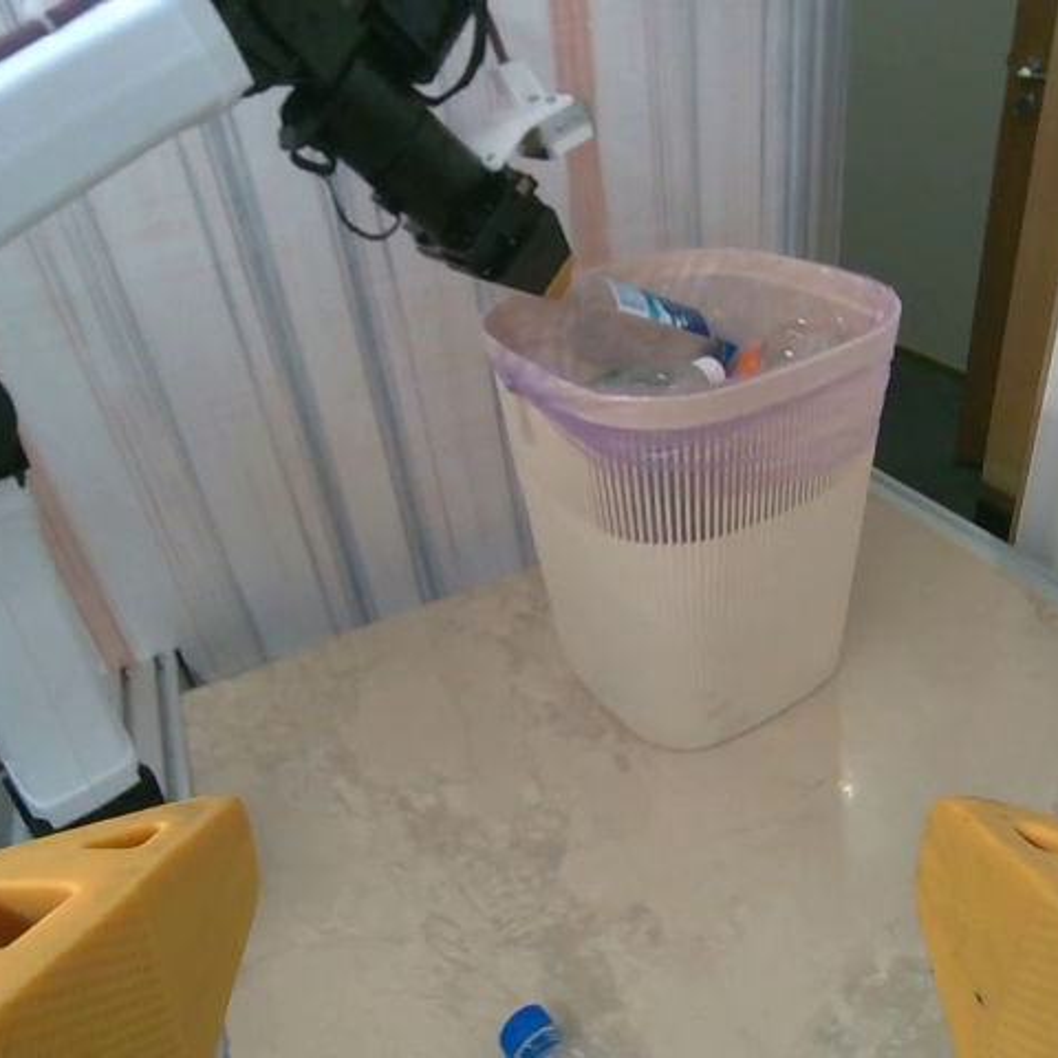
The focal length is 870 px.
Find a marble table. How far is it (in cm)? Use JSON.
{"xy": [428, 750], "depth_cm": 68.3}
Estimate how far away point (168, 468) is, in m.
0.75
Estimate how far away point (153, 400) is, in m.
0.72
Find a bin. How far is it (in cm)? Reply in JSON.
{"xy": [706, 574], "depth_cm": 55.0}
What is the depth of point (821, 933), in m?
0.52
